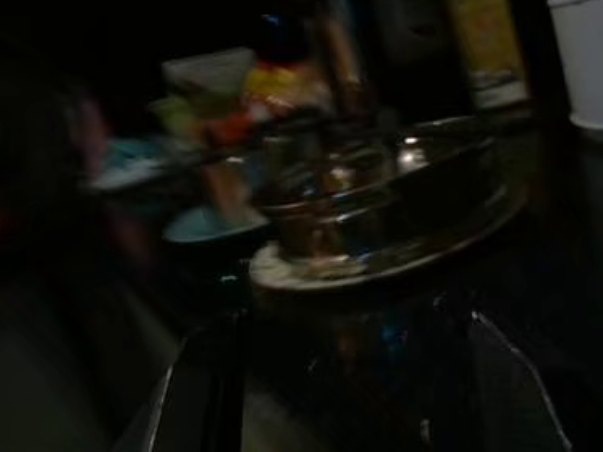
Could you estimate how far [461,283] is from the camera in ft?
1.185

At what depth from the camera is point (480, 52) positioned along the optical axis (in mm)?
814

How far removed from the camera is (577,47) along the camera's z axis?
52.4cm

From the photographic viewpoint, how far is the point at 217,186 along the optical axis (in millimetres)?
622

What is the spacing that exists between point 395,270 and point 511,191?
0.115m

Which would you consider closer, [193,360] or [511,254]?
[193,360]

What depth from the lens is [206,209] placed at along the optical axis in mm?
656

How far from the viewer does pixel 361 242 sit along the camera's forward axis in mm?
411

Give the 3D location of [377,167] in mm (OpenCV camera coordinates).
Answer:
(56, -44, 486)

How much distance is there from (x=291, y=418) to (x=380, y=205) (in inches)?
6.22

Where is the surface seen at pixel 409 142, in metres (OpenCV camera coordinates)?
(0.082, -0.063, 0.498)

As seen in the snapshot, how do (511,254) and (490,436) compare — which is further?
(511,254)

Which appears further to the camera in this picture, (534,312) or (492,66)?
(492,66)

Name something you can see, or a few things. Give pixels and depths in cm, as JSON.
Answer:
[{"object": "white plate", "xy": [301, 273], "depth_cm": 43.0}]

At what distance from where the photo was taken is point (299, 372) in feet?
1.065

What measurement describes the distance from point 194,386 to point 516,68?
0.795m

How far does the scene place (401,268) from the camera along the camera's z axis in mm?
397
